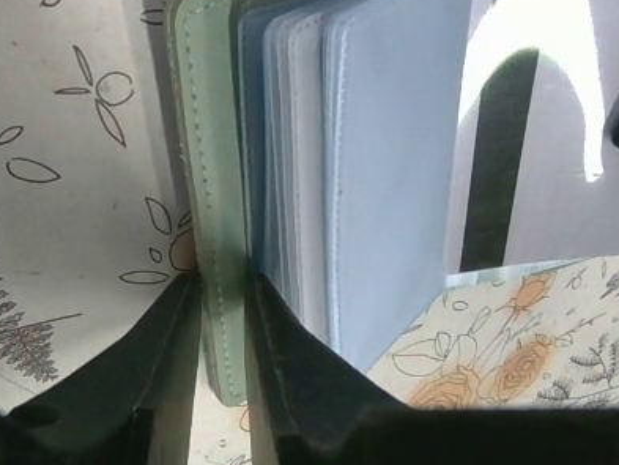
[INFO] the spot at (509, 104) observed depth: 6.5 inches
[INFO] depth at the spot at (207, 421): 6.9 inches
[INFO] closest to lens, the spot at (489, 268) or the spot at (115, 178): the spot at (115, 178)
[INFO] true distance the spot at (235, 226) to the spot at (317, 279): 0.9 inches
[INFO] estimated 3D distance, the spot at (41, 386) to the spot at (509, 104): 4.9 inches
